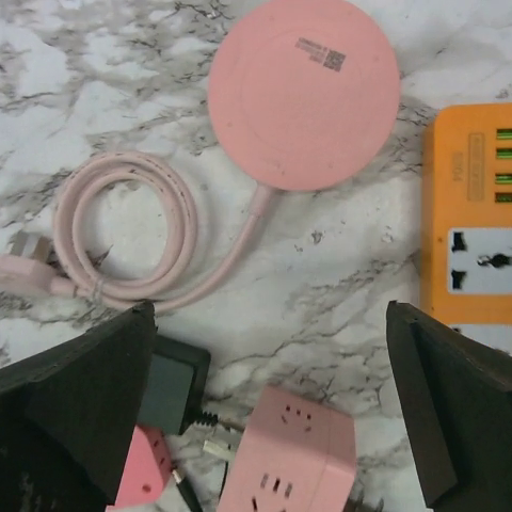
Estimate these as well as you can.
1. If the orange power strip must end up exactly halfway across the photo, which way does it travel, left or right?
left
2. Suppose the orange power strip gets towed away from the round pink socket. Which side of the orange power strip is at the front, left or right?
right
